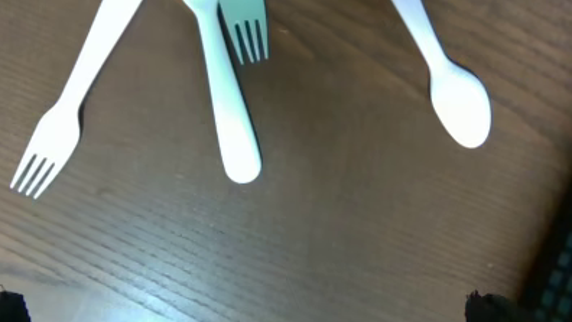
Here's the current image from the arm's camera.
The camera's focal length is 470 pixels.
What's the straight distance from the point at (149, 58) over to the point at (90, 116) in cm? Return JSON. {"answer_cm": 5.1}
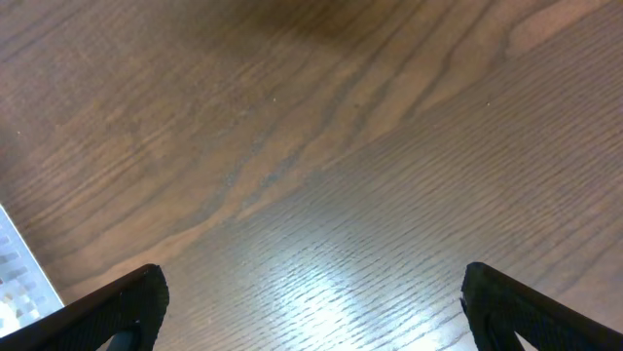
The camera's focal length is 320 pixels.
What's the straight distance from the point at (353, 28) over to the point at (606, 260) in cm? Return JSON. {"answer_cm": 23.9}
